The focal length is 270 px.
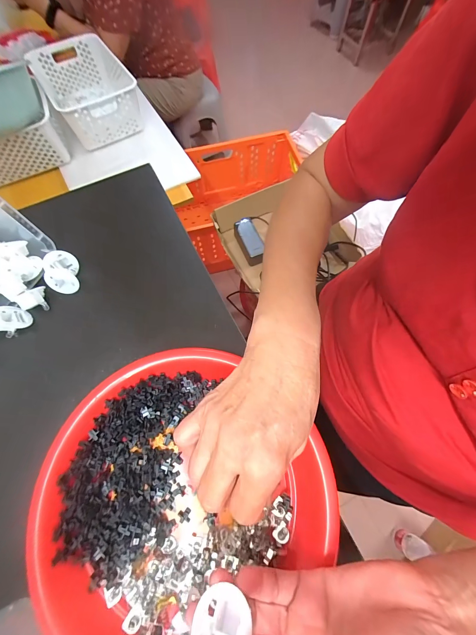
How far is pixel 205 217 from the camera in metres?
1.363

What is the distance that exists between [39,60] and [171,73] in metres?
0.448

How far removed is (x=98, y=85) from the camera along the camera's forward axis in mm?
834

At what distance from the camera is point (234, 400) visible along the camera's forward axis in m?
0.175

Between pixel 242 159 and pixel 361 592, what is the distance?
4.357 feet

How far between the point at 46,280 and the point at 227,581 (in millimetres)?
311

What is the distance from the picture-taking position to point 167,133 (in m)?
0.727

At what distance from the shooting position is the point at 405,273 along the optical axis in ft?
0.773

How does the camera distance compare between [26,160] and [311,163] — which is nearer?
[311,163]

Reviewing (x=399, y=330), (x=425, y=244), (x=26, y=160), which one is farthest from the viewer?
(x=26, y=160)

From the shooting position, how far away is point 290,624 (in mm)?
161

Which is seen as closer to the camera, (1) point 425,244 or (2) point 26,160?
(1) point 425,244

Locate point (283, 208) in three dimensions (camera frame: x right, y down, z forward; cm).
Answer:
(4.4, -10.5, 25.5)

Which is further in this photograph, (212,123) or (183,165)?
(212,123)

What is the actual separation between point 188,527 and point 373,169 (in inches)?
13.18

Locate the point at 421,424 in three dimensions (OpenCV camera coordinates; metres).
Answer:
(0.169, 0.098, 0.243)

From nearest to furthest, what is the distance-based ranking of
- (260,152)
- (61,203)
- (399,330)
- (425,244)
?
(425,244)
(399,330)
(61,203)
(260,152)

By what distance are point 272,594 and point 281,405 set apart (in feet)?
0.404

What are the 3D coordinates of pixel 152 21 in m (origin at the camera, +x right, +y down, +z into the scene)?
(-0.280, -0.975, 0.872)

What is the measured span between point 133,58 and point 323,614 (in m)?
1.397

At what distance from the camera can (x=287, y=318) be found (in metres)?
0.196

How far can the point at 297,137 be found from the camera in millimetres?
1138

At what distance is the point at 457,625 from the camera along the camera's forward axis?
0.135m
